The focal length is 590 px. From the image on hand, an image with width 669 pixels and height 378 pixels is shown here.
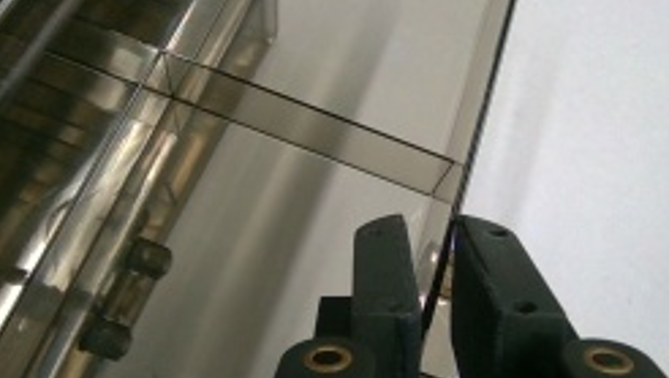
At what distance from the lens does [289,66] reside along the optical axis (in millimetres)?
236

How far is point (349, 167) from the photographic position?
22.0 cm

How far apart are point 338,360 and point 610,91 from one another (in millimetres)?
220

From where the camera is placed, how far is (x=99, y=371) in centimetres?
17.9

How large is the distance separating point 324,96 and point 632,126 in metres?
0.13

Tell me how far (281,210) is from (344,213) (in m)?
0.02

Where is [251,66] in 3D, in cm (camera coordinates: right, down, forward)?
(-3.1, -4.6, 23.1)

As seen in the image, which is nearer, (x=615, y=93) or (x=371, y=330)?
(x=371, y=330)

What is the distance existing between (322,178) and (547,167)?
8.9 cm

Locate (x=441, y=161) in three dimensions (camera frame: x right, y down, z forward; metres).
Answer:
(0.041, -0.010, 0.223)

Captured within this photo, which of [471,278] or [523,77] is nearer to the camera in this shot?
[471,278]

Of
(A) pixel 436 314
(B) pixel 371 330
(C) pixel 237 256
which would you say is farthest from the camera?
(C) pixel 237 256

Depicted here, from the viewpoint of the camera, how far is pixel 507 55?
0.817ft

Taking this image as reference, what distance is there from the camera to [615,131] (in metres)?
0.24

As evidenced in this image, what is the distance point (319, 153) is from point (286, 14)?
6.4cm

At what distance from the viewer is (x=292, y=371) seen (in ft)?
0.22

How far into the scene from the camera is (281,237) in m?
0.21

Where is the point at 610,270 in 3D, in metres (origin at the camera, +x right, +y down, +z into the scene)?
(0.103, 0.030, 0.212)

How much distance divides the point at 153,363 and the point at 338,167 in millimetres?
92

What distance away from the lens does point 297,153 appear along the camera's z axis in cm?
22.0

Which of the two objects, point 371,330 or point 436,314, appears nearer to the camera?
point 371,330

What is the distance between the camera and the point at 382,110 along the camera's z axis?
23.2 cm

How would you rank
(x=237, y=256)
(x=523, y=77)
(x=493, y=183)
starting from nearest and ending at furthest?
1. (x=237, y=256)
2. (x=493, y=183)
3. (x=523, y=77)
